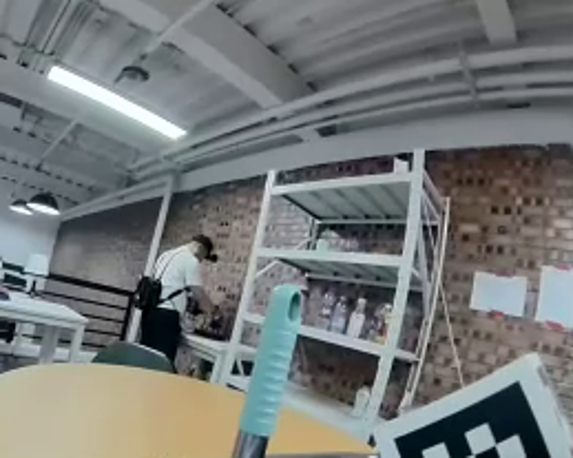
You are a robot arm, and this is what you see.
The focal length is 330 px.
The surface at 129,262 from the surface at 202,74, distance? 2.71m
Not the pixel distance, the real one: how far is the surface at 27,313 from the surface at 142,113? 1.76m
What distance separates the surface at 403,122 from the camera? 2.63m
